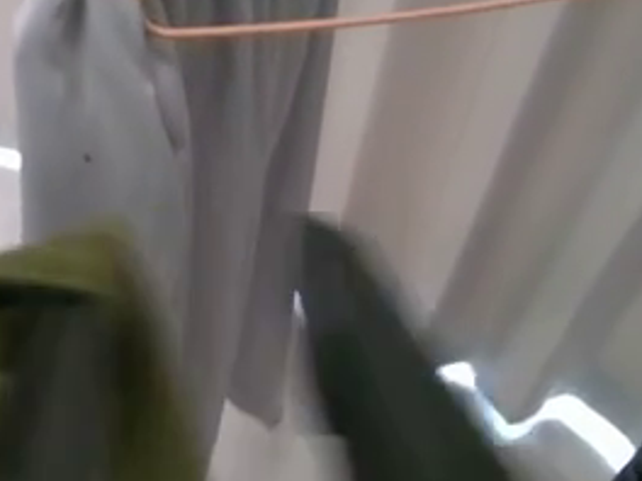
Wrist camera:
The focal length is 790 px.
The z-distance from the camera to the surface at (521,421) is 1.36 metres.
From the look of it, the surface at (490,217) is 1.23 metres from the camera.
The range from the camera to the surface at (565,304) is 1.24 metres.
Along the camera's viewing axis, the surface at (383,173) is 1.26 metres out.
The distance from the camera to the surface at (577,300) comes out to 1.22 metres.
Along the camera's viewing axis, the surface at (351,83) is 1.19 metres out.
